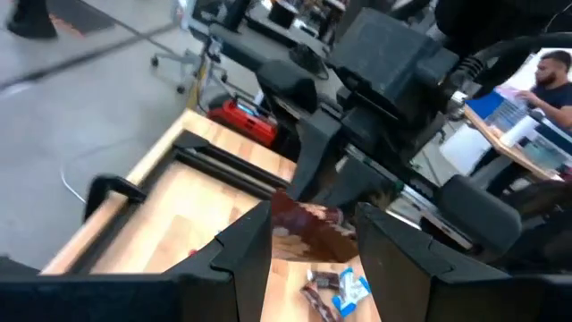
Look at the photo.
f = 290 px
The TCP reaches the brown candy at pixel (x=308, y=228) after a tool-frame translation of 2 millimetres left, 13 millimetres down and 10 millimetres forward.
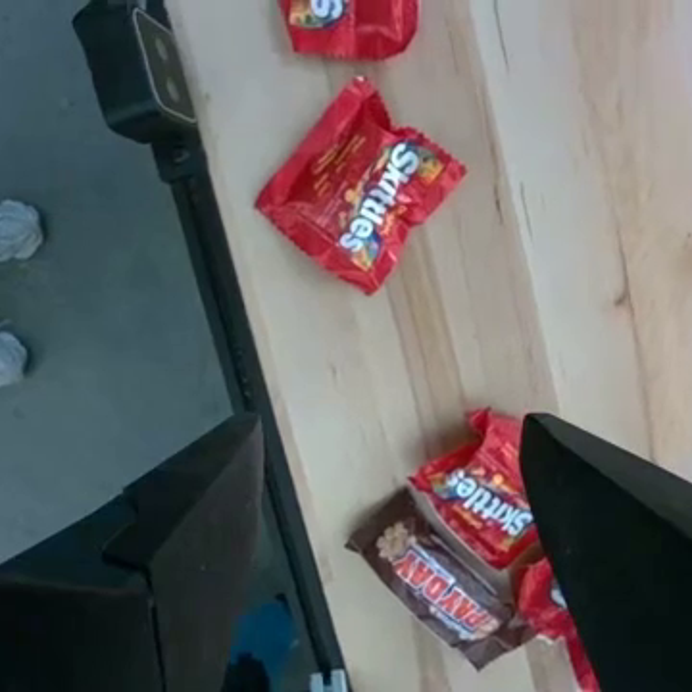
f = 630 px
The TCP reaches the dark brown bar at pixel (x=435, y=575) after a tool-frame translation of 31 millimetres right, 158 millimetres down and 149 millimetres forward.
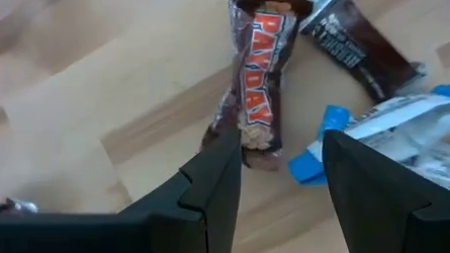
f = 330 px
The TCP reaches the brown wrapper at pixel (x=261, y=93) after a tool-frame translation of 10 millimetres left, 2 millimetres up and 44 millimetres forward.
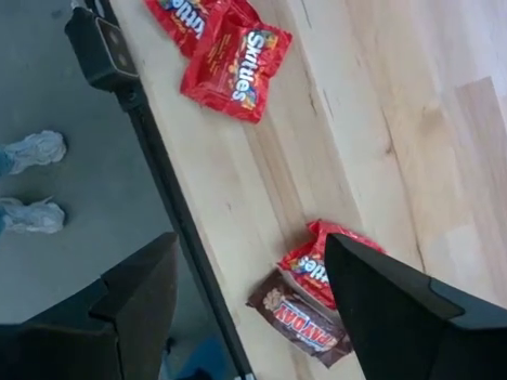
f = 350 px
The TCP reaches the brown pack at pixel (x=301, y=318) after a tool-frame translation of 52 millimetres right, 153 millimetres down and 150 millimetres forward.
